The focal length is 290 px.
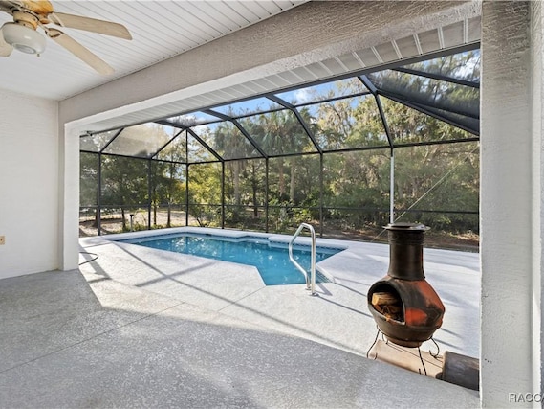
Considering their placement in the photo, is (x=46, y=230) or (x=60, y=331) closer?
(x=60, y=331)

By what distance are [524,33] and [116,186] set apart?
987 cm

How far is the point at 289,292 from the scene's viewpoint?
3.61 m

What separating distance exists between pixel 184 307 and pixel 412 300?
2180 mm

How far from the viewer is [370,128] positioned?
8.99 m

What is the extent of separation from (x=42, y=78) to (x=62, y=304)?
269cm

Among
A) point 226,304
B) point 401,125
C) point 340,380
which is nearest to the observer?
point 340,380

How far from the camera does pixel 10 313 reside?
2803 mm

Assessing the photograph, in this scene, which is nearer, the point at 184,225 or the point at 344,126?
the point at 344,126

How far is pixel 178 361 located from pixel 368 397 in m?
1.26

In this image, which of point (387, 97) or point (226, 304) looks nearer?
point (226, 304)

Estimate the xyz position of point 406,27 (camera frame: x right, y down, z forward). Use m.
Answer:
(0.84, -1.10, 1.81)

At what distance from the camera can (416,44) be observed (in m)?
2.52

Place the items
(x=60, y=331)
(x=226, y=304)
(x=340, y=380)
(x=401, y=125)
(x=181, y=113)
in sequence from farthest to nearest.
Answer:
1. (x=401, y=125)
2. (x=181, y=113)
3. (x=226, y=304)
4. (x=60, y=331)
5. (x=340, y=380)

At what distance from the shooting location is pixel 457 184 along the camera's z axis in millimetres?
8557

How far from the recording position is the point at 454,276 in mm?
4438

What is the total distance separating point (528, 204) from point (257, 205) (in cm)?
874

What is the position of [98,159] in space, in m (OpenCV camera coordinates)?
(-5.06, -1.32, 8.56)

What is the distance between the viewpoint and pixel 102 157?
8.75m

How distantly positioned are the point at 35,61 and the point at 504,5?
4.10m

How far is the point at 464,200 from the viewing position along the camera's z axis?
8478 millimetres

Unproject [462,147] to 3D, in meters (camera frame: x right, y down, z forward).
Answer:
(5.46, -1.65, 8.33)

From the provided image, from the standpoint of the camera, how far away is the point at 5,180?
3933 millimetres
